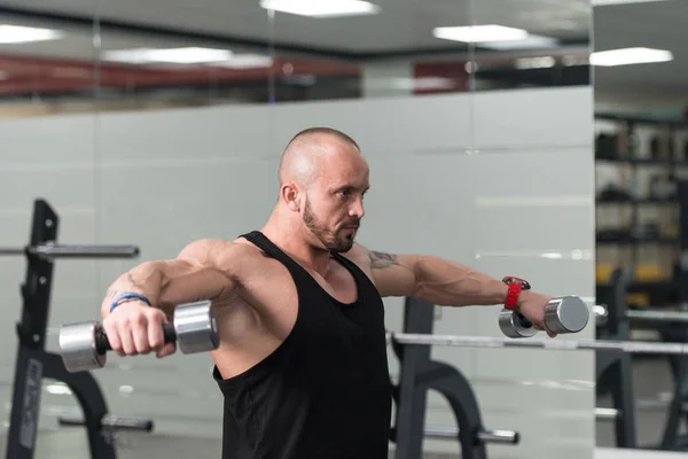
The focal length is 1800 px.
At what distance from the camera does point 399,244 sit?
7212 mm

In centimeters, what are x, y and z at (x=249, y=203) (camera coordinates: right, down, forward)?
(-41, -11, 776)

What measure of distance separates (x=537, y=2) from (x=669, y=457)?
71.9 inches

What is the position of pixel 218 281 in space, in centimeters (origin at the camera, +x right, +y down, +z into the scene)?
(-23, 10, 334)

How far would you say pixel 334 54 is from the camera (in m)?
7.45

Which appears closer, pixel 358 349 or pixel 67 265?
pixel 358 349

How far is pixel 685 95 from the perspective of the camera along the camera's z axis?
21.6ft

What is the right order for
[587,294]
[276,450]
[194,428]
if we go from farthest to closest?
1. [194,428]
2. [587,294]
3. [276,450]

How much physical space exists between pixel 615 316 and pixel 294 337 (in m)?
3.56

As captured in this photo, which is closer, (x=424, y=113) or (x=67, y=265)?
(x=424, y=113)

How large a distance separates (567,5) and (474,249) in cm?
101

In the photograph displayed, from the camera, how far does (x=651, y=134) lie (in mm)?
6710

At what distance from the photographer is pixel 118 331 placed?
8.53 ft

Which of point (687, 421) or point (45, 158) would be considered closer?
point (687, 421)

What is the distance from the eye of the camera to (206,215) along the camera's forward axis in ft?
26.2

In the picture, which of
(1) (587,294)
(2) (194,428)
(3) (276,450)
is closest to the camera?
(3) (276,450)

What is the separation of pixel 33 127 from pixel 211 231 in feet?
3.78

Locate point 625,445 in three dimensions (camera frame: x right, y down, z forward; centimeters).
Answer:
(110, 84, 699)

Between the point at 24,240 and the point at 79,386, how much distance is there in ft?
7.60

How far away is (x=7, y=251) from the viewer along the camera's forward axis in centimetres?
696

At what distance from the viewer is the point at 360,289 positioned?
3.75 m

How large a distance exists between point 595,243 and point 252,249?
3.38 metres

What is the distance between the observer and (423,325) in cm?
629
